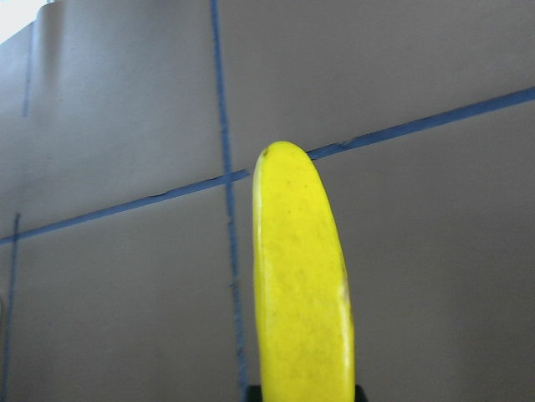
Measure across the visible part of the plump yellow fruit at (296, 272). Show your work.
True span ≈ 3.0 cm
Opposite edges: (254, 274), (345, 270)
Span in the image = √((345 − 254)² + (274 − 270)²) = 91 px
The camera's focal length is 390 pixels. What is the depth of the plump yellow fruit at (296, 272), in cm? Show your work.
Distance from the camera = focal length × true span ÷ span in the image = 390 × 3.0 ÷ 91 = 12.9 cm
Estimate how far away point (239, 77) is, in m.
0.435
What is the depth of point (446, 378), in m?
0.280
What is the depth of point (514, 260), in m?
0.275
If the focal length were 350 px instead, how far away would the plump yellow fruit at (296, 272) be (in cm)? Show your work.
Distance from the camera = focal length × true span ÷ span in the image = 350 × 3.0 ÷ 91 = 11.5 cm
